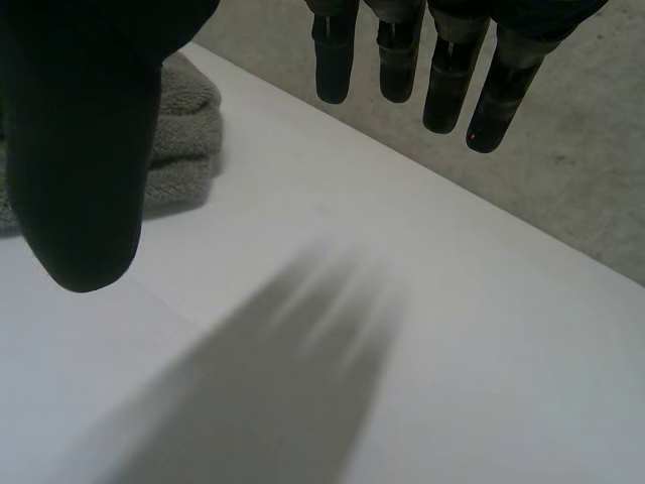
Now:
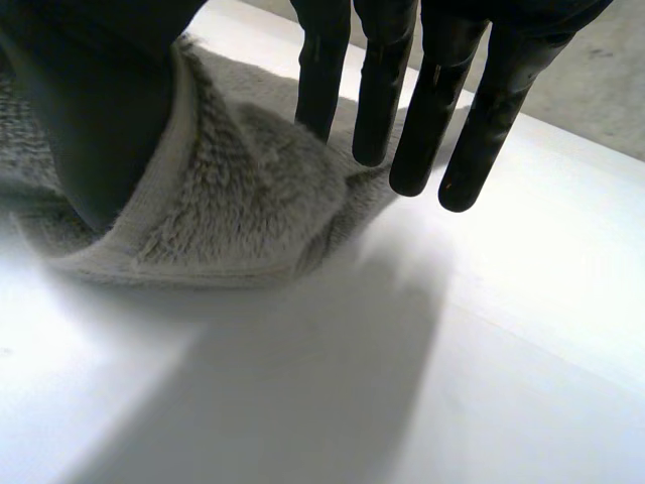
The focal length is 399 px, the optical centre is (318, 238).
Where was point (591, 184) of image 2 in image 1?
[548, 286]
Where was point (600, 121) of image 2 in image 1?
[562, 220]
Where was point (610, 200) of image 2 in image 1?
[564, 305]
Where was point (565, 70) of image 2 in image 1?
[533, 170]
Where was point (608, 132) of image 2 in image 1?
[569, 231]
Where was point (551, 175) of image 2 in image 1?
[511, 276]
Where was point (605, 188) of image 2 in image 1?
[560, 291]
